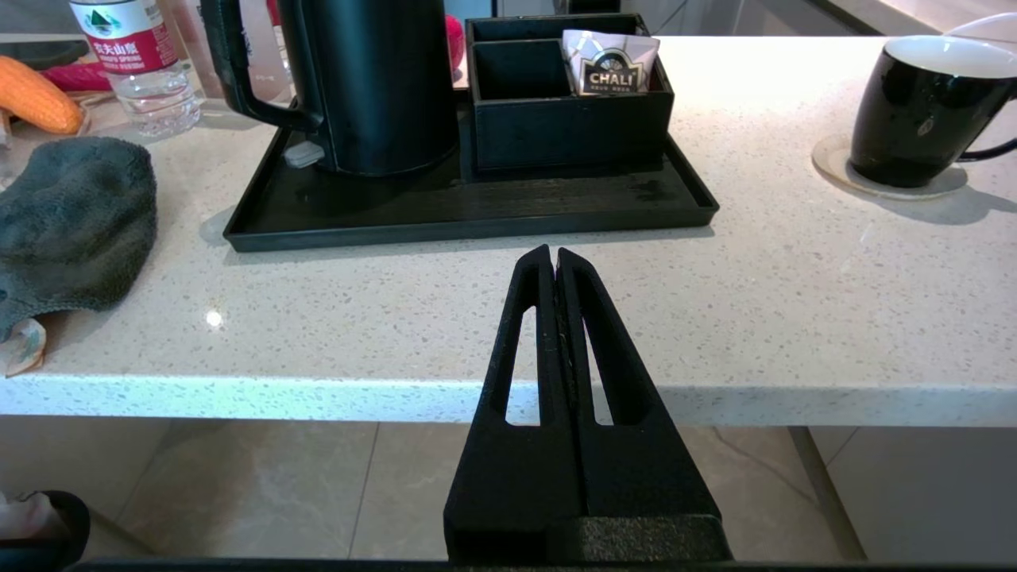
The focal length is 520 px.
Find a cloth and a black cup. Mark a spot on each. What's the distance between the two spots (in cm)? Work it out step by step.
Cloth: pixel (79, 199), depth ≈ 35.5 cm
Black cup: pixel (941, 88), depth ≈ 36.8 cm
Difference across the image ≈ 61.5 cm
Depth difference = 36.8 − 35.5 = 1.3 cm
Total distance = √(difference across the image² + depth difference²) = √(61.5² + 1.3²) = 61.5 cm
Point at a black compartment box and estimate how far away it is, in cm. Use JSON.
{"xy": [542, 128], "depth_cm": 42.7}
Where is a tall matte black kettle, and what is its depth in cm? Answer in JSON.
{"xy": [365, 44], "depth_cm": 37.3}
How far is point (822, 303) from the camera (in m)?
0.34
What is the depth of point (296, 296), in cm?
34.4
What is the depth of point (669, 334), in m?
0.32
